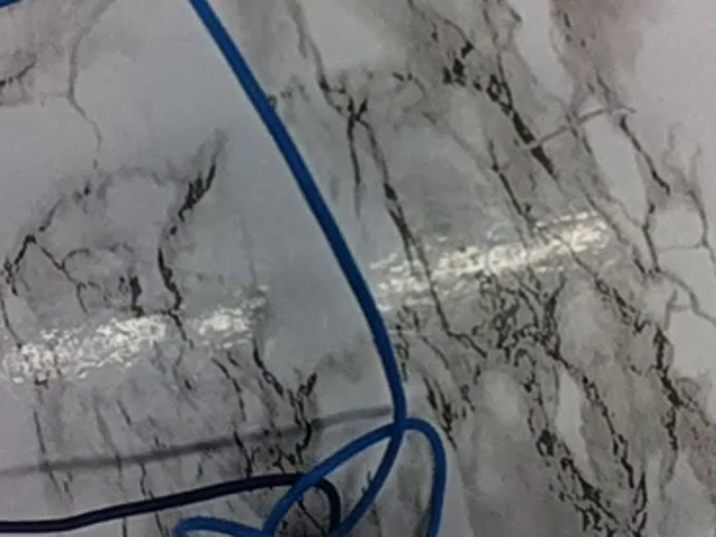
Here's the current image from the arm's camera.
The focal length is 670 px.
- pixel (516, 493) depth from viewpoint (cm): 11.6
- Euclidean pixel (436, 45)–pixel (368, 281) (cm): 4.3
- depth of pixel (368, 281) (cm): 11.4
